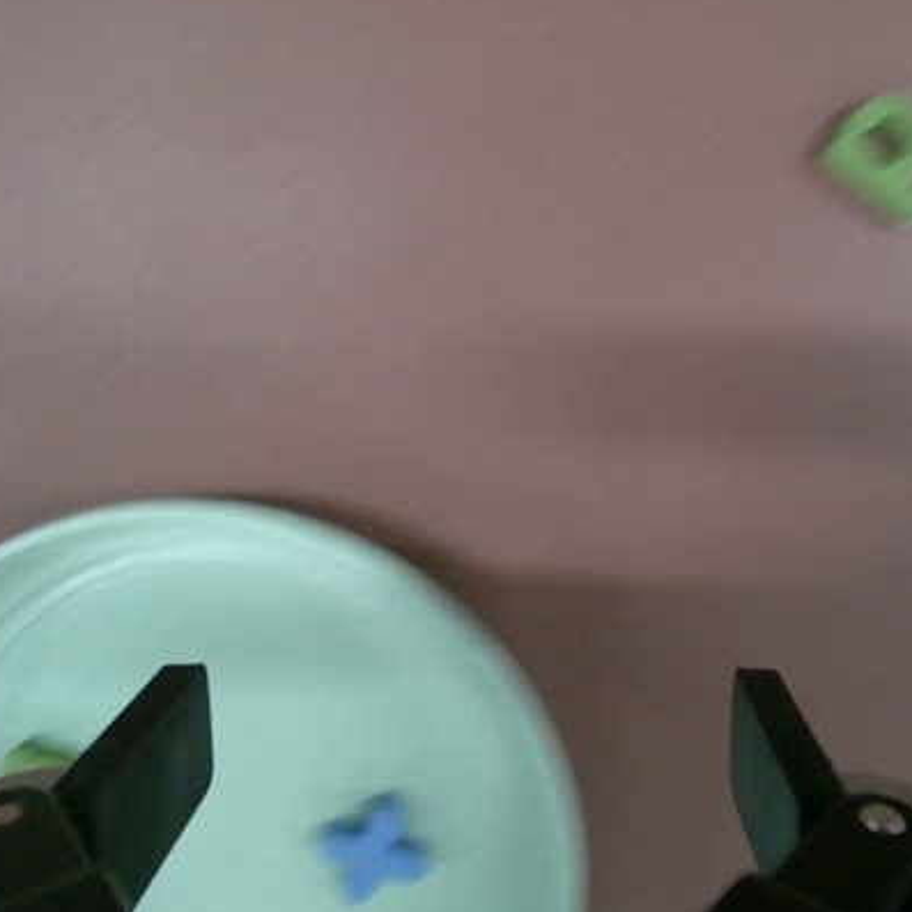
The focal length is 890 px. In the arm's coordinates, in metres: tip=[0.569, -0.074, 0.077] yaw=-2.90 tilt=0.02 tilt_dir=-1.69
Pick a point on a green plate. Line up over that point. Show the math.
Green plate: at (242, 614)
Going straight down, the gripper lands at: (487, 584)
Gap right in the image ≈ -0.068 m
Gap up in the image ≈ -0.006 m
Image right, in the arm's axes = (cos(yaw), sin(yaw)) = (cos(-2.90), sin(-2.90)) = (-0.971, -0.239)
Image up, in the arm's axes = (-sin(yaw), cos(yaw)) = (0.239, -0.971)
Move = gap right × image right + gap up × image up = -0.068 × (-0.971, -0.239) + (-0.006) × (0.239, -0.971) = (0.065, 0.022) m
Goal = tip + move = (0.569, -0.074) + (0.065, 0.022) = (0.634, -0.052) m
Distance to move = √(0.065² + 0.022²) = 0.069 m
Lined up to begin with (within 0.02 m)? 0.069 ≥ 0.02, so no
